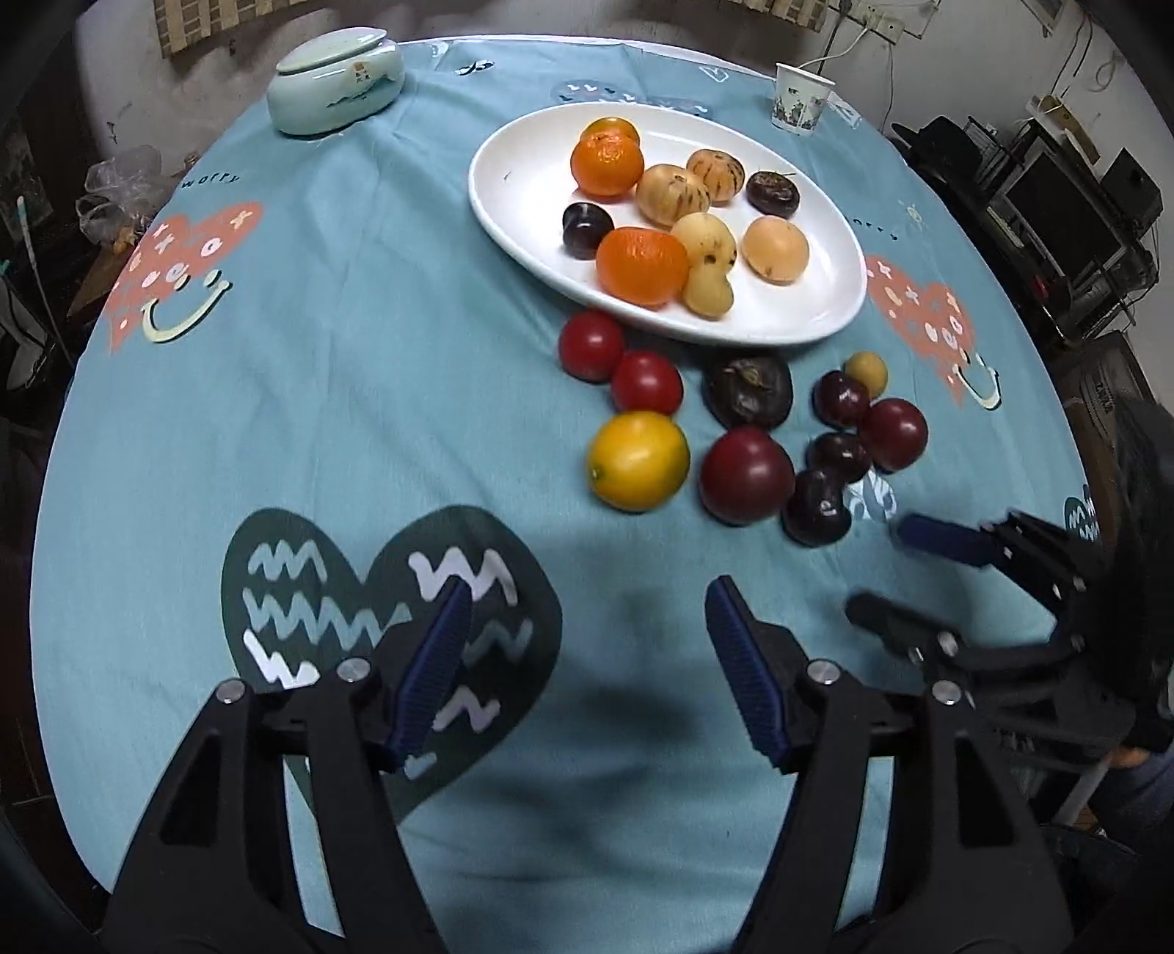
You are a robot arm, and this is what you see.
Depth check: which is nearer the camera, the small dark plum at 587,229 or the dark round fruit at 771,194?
the small dark plum
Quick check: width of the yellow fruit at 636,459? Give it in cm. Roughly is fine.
4 centimeters
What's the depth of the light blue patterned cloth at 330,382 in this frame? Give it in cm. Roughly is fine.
18 centimeters
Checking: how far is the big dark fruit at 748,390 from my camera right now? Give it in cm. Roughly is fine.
19 centimeters
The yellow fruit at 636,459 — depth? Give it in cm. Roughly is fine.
16 centimeters
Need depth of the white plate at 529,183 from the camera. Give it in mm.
247 millimeters
